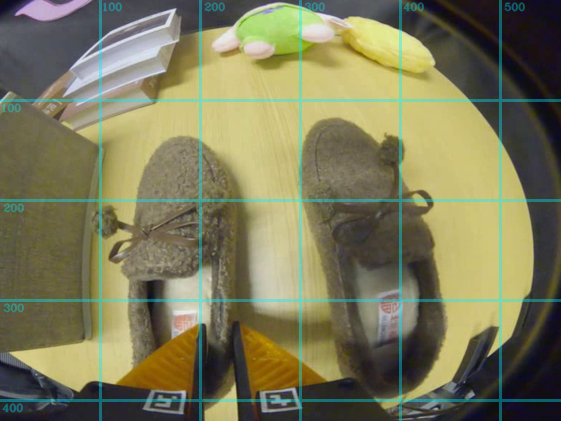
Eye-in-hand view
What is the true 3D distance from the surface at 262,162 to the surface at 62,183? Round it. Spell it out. twenty-one centimetres
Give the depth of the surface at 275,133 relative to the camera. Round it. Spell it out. twenty-four centimetres
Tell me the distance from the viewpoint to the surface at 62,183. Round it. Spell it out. seventeen centimetres
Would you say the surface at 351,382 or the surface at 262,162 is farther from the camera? the surface at 262,162
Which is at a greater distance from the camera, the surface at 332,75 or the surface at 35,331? the surface at 332,75
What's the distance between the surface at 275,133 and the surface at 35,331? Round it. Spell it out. thirty-three centimetres
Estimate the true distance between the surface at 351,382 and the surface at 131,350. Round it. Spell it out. nineteen centimetres
